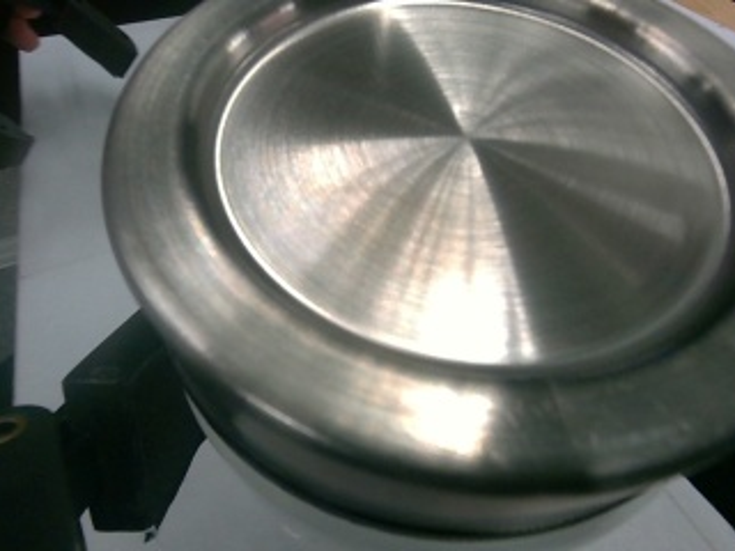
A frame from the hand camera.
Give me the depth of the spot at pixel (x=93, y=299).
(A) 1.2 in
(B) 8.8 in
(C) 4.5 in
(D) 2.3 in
(B)
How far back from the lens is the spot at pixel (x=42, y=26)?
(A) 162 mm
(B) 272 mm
(B)
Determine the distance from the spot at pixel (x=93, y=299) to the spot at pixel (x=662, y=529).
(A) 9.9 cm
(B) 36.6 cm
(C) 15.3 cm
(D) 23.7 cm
(D)
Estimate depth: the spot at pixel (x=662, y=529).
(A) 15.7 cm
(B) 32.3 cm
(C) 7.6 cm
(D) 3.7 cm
(A)
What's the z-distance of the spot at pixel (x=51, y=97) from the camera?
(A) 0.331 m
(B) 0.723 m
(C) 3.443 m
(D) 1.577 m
(A)
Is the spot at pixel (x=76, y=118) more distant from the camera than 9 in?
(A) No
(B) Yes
(B)
